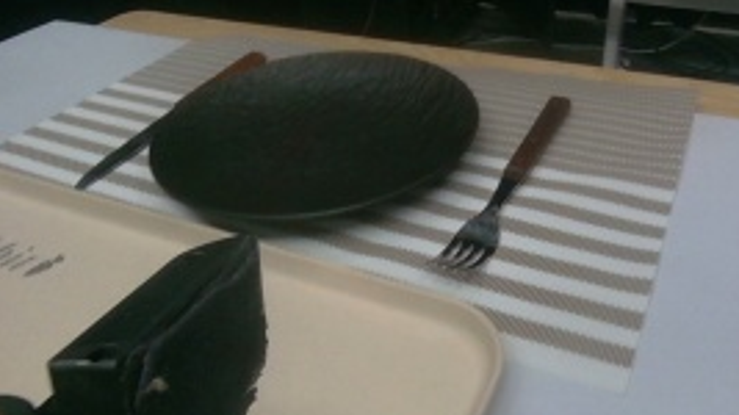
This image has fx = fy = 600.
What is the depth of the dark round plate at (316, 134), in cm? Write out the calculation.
Actual size ≈ 20.4 cm
Edges: (149, 143), (475, 125)
Size in pixels = √((475 − 149)² + (143 − 125)²) = 326 px
Distance = focal length × actual size ÷ size in pixels = 600 × 20.4 ÷ 326 = 37.5 cm
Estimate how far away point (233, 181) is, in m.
0.357
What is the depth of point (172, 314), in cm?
6.9
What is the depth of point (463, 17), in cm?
211.0
